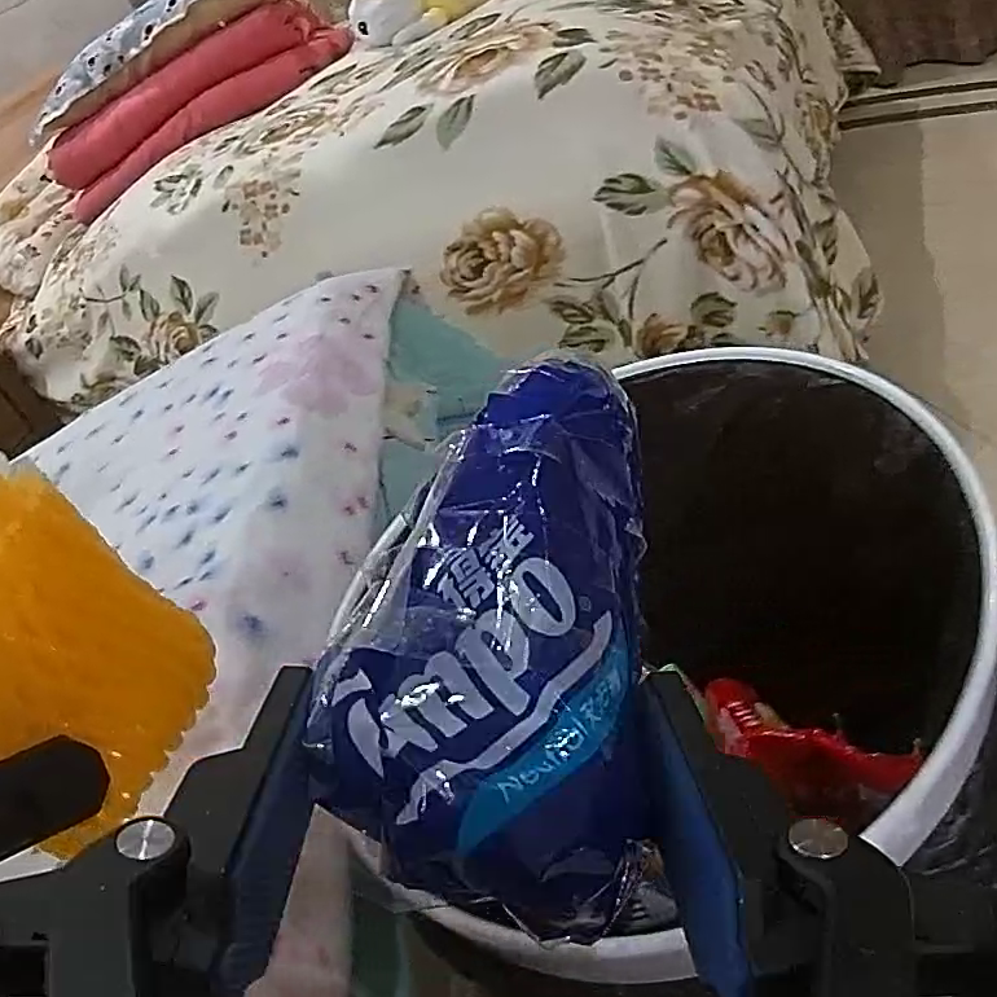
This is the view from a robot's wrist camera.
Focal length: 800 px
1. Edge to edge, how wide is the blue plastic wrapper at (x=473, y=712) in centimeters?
The blue plastic wrapper at (x=473, y=712): about 4.5 cm.
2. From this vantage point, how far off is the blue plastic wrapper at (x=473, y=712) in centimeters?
The camera is 9.8 cm from the blue plastic wrapper at (x=473, y=712).
